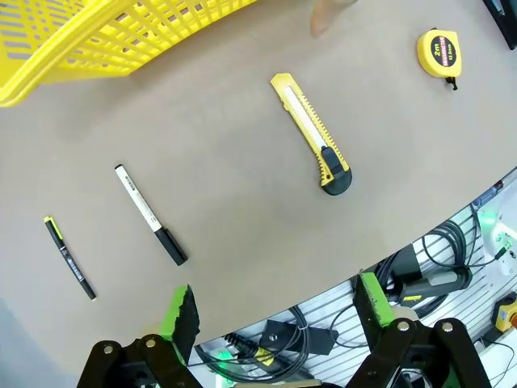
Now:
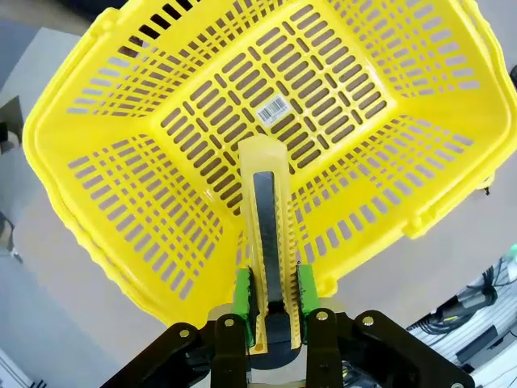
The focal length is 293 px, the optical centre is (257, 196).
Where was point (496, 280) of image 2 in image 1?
[469, 260]
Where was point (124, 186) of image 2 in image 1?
out of view
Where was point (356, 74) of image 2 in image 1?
out of view
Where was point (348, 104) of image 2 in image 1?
out of view
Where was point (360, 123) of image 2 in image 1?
out of view
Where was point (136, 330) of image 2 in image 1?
[8, 232]
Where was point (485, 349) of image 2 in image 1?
hidden
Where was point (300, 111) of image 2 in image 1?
out of view
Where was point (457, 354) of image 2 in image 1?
hidden
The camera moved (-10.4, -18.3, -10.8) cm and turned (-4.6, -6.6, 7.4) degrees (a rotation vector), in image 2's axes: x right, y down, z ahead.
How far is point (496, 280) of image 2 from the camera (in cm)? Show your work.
Match in image 1: (469, 260)
Lens distortion: too large to triangulate
Depth by eye ≈ 55.5 cm
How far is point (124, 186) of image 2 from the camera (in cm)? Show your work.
Match in image 1: out of view, so can't triangulate
Depth by eye ≈ 27.2 cm
